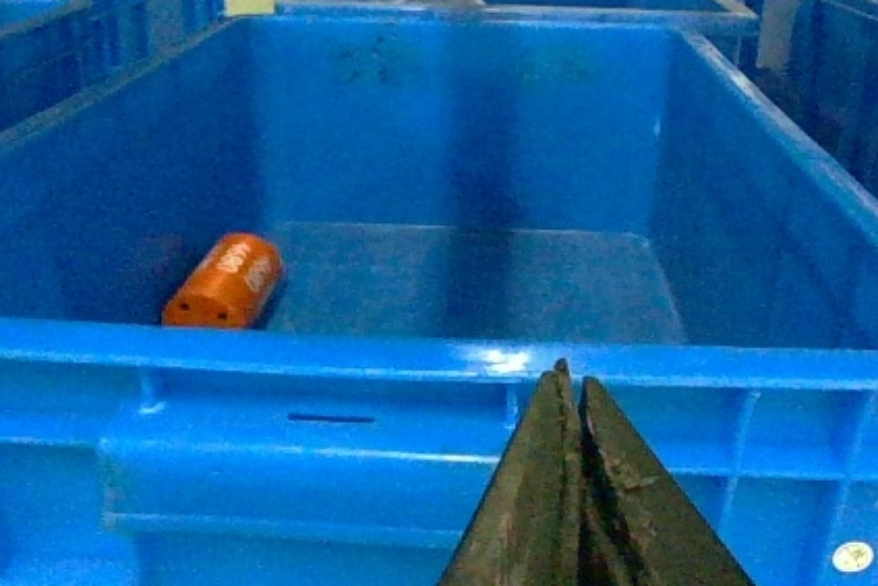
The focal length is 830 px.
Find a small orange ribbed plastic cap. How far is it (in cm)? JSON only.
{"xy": [224, 280], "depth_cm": 46.7}
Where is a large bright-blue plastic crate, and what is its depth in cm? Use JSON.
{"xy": [415, 388], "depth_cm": 18.6}
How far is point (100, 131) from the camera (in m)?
0.384
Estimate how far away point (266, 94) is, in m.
0.588
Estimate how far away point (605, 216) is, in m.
0.615
